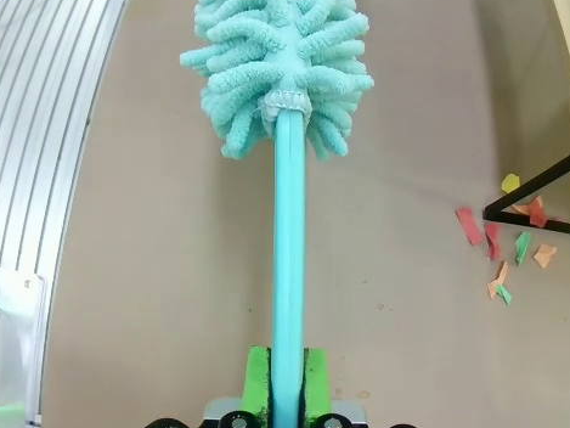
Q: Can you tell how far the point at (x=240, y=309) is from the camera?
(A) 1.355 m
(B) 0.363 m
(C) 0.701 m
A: B
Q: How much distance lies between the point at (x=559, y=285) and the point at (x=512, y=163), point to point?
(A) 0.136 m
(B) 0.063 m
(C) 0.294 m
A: A
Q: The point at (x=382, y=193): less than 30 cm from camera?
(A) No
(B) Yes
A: A
